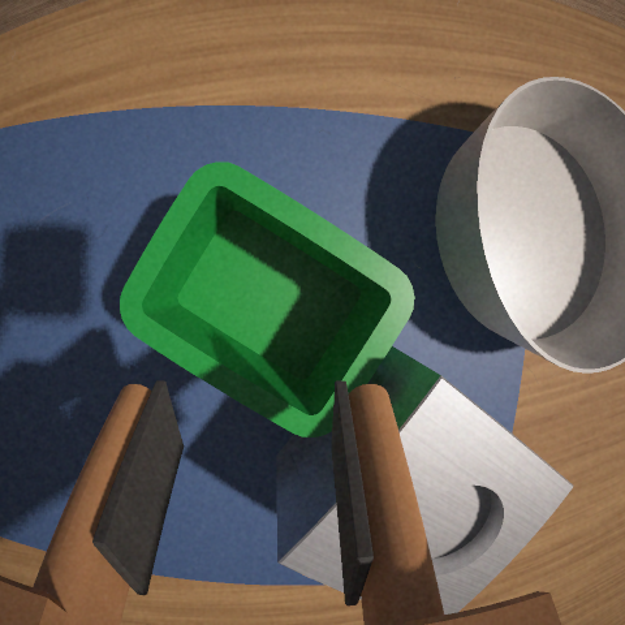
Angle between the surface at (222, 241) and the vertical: 89 degrees
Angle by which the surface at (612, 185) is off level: 83 degrees
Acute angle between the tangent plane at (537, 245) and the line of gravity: 90 degrees
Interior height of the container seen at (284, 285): 4.1 cm
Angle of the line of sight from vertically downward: 7 degrees
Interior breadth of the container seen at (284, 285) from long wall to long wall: 4.2 cm
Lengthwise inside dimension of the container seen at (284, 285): 6.0 cm
